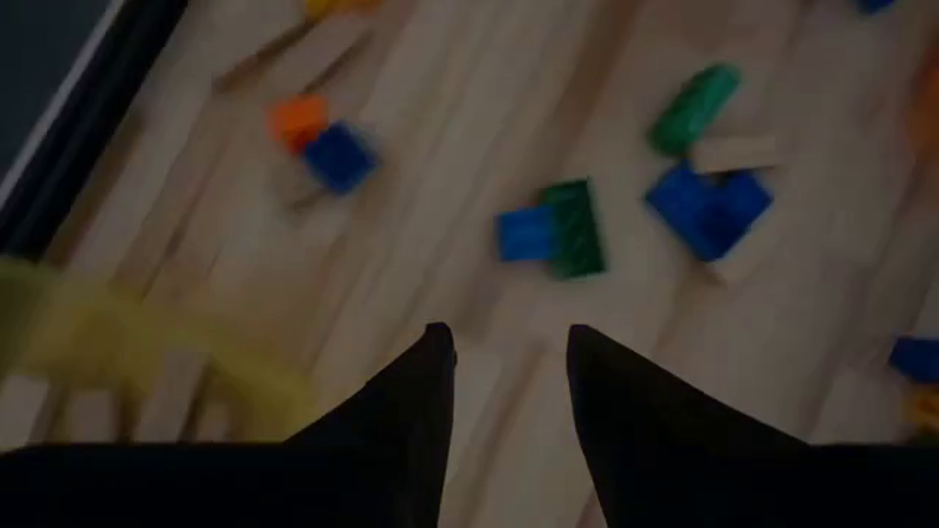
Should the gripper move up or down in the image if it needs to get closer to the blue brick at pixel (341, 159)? Up.
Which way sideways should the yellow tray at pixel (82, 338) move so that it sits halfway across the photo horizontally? Right.
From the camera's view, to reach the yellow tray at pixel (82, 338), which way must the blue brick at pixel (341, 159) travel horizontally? Left.
